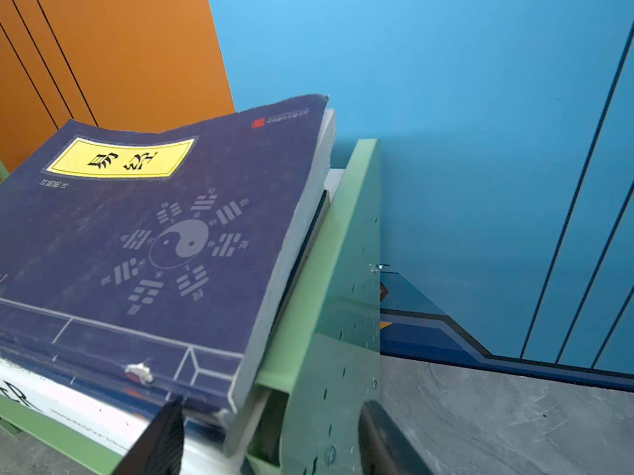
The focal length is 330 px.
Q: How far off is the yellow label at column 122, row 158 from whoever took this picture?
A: 178mm
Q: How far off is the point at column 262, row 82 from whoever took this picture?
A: 331mm
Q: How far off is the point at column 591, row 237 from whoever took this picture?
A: 368mm
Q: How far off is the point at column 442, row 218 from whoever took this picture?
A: 385mm
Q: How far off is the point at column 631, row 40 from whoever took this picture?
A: 272mm
